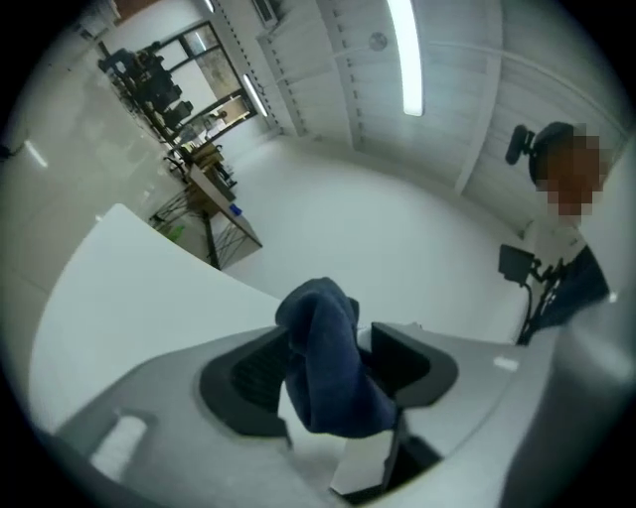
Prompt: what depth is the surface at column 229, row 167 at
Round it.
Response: roughly 317 centimeters

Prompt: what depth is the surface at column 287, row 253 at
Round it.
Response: roughly 145 centimeters

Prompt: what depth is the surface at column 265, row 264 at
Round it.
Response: roughly 145 centimeters

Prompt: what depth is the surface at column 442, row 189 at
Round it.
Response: roughly 143 centimeters

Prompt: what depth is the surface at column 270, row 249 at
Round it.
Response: roughly 153 centimeters

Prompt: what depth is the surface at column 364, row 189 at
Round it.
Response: roughly 168 centimeters

